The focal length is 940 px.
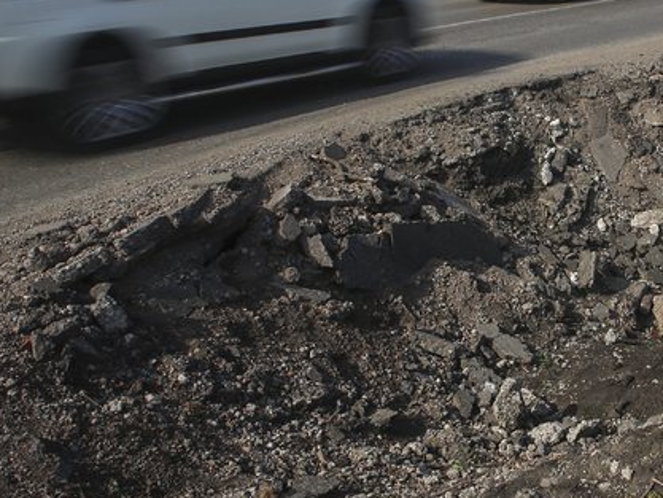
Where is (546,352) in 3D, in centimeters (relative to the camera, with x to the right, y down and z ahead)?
(119, 57, 513)

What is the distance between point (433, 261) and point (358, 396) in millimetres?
1222

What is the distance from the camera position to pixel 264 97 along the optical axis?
8679 mm

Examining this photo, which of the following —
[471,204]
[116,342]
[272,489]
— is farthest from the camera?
[471,204]

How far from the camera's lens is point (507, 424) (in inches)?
169

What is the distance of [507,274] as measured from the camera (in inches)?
218

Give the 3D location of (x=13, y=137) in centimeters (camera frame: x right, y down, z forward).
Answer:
(-241, -86, 748)

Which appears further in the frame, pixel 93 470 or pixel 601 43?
pixel 601 43

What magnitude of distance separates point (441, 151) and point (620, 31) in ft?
20.2

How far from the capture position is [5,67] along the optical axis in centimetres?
652

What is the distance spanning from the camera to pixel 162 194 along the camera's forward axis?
5515 mm

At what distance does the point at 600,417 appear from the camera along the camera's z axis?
4451 millimetres

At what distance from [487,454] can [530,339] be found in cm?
133

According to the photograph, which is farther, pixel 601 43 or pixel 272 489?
pixel 601 43

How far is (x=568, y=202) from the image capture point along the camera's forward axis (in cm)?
665

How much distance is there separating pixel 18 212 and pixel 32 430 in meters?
2.39

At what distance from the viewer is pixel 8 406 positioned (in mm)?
3723

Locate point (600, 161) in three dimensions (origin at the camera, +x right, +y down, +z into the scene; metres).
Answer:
(2.05, -0.67, 6.97)

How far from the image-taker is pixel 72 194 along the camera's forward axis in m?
6.02

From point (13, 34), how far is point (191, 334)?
10.2 ft

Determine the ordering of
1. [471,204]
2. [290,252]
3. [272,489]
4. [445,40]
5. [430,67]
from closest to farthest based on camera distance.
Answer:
[272,489] < [290,252] < [471,204] < [430,67] < [445,40]

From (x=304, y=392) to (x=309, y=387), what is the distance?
39 millimetres
